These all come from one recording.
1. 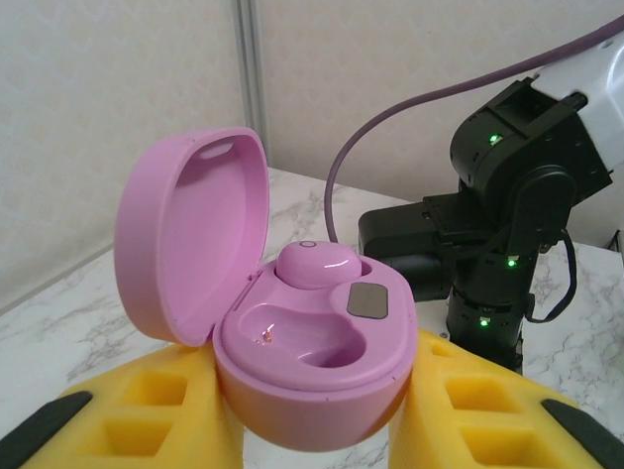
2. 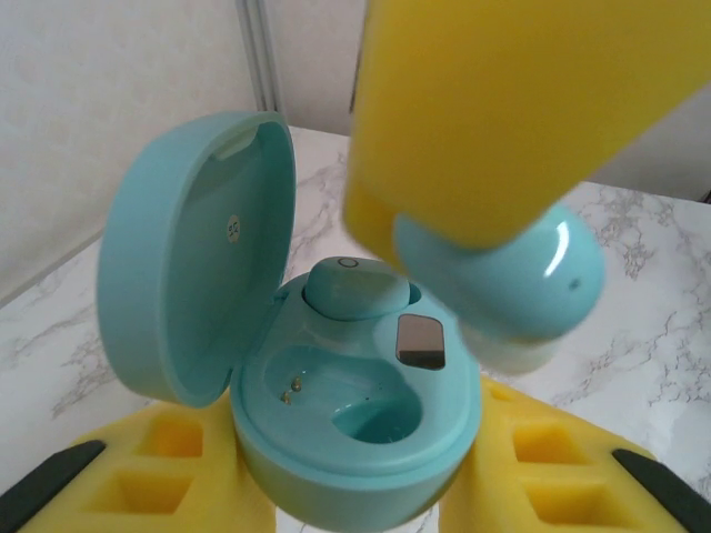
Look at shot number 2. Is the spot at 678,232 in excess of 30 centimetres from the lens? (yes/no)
yes
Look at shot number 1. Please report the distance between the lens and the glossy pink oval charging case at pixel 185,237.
Roughly 8.0 centimetres from the viewpoint.
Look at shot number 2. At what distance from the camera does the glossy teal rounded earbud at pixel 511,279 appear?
The camera is 3.9 centimetres from the glossy teal rounded earbud at pixel 511,279.
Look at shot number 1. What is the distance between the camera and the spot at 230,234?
It's roughly 10.2 centimetres from the lens.
